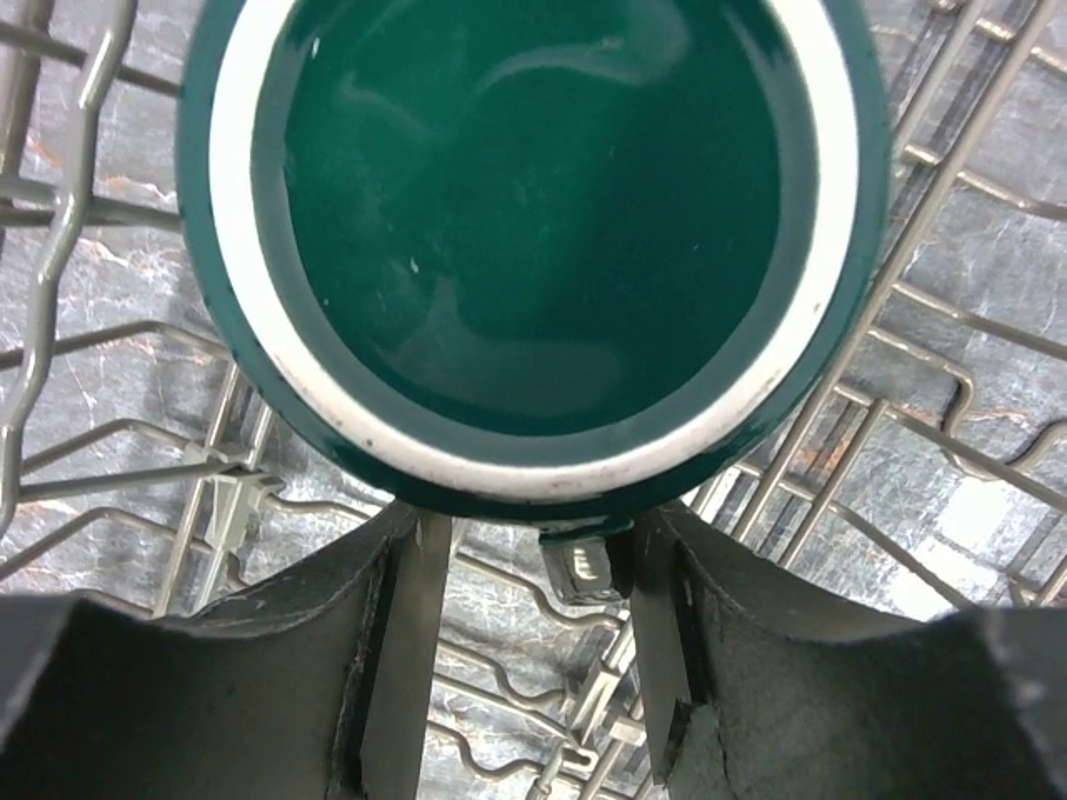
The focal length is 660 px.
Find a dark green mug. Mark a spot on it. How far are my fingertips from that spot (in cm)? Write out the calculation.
Where the fingertips would meet: pixel (535, 484), depth ≈ 14.9 cm
Dark green mug: pixel (530, 254), depth ≈ 8.8 cm
Ahead = object depth − fingertip depth = 8.8 − 14.9 = -6.1 cm
Right of the fingertips ≈ 0.0 cm
Down from the fingertips ≈ -3.8 cm
Straight-line distance = √(ahead² + right² + down²) = √((-6.1)² + 0.0² + (-3.8)²) = 7.2 cm
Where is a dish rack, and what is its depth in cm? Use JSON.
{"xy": [157, 490], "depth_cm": 18.7}
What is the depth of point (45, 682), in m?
0.034
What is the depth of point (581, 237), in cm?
8.7
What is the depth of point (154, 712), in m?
0.043
